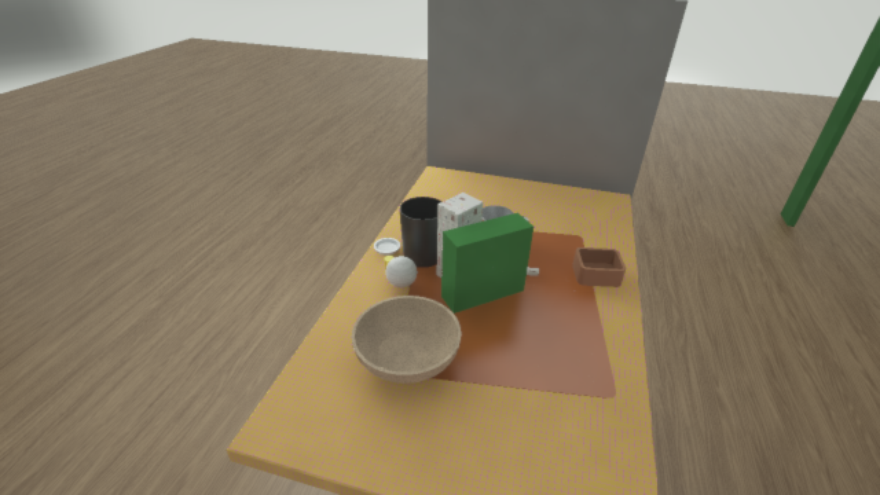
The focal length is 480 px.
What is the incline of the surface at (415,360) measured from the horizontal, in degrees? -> about 0 deg
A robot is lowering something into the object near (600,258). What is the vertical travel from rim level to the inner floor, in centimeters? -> about 3.2 cm
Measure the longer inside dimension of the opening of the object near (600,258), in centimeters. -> about 7.2 cm
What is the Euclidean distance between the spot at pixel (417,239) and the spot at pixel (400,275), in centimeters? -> about 8.3 cm
